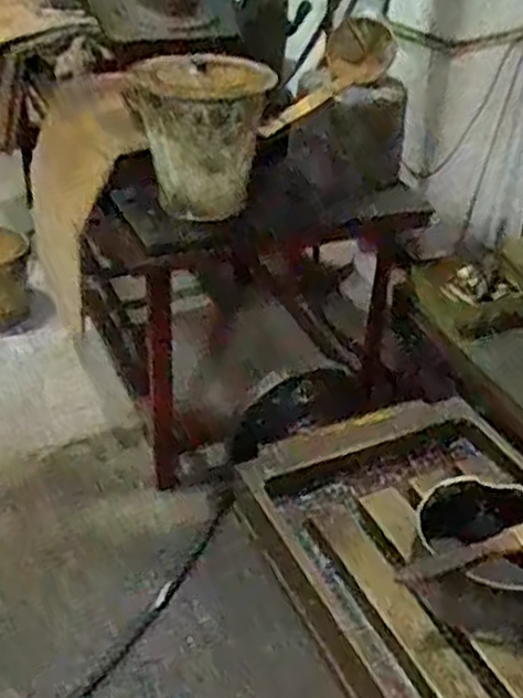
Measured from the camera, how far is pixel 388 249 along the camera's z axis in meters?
1.74

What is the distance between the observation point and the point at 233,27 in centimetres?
169.3

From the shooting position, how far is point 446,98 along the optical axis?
210.8 cm

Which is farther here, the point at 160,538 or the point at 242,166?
the point at 160,538

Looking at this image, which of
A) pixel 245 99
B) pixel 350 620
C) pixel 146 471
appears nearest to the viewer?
pixel 350 620

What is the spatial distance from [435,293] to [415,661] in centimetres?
131.4

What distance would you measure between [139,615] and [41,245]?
3.223ft

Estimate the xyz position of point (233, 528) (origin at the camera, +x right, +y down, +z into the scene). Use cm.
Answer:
(-6.0, 38.3, 170.1)

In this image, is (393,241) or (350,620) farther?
(393,241)

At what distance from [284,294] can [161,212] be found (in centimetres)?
91.5

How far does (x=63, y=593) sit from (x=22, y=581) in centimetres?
8.5

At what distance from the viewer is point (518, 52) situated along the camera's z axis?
2069 mm

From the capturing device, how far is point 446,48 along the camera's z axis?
209.2cm

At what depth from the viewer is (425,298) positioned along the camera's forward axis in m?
1.80

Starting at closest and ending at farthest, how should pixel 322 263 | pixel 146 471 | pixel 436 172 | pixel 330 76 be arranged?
1. pixel 330 76
2. pixel 146 471
3. pixel 436 172
4. pixel 322 263

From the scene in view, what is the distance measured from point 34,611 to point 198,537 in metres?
0.36

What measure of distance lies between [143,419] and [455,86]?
1.19 meters

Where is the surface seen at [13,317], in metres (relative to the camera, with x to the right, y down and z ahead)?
(-0.684, -0.087, 2.212)

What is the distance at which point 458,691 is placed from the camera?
52.6cm

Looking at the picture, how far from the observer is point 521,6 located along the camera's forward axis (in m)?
2.01

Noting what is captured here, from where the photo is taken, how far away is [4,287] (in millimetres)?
2161

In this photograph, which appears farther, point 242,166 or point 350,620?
point 242,166

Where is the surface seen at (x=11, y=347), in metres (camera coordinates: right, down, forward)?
(-0.689, -0.004, 2.207)
